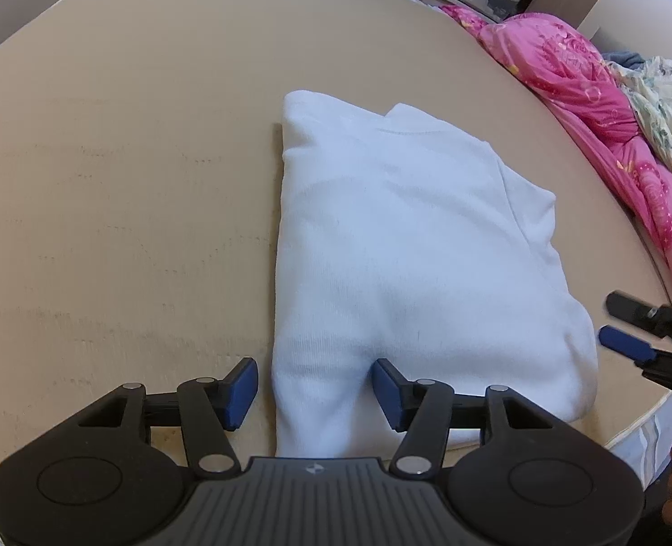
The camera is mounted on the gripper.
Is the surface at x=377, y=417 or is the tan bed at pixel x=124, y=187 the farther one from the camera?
the tan bed at pixel x=124, y=187
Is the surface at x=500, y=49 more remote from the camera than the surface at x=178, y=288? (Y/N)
Y
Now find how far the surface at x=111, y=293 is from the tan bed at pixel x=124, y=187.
7.4 cm
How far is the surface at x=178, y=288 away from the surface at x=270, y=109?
18.3 cm
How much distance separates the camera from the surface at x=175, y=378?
13.7 cm
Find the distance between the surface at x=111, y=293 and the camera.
14.3 cm
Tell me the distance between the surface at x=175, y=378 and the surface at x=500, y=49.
129.2 cm
